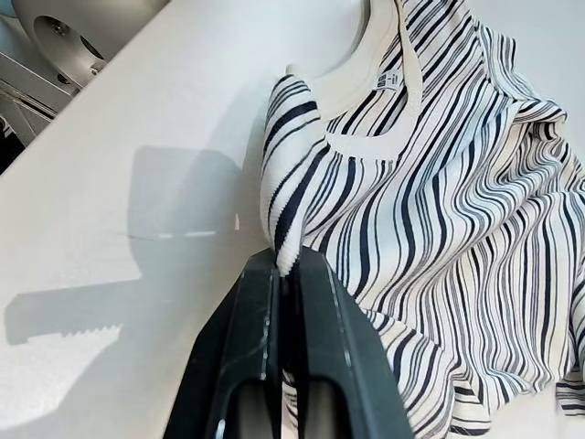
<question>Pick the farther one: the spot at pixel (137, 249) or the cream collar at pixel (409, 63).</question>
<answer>The cream collar at pixel (409, 63) is more distant.</answer>
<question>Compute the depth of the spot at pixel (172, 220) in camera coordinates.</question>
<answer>11.6 centimeters or so.</answer>
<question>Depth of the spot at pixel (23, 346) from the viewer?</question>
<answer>Looks like 9.2 centimeters.</answer>
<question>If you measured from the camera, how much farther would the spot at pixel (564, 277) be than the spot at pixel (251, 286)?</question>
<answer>15.7 centimeters.</answer>
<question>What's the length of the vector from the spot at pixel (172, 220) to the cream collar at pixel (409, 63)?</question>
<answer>Somewhere around 17.8 centimeters.</answer>
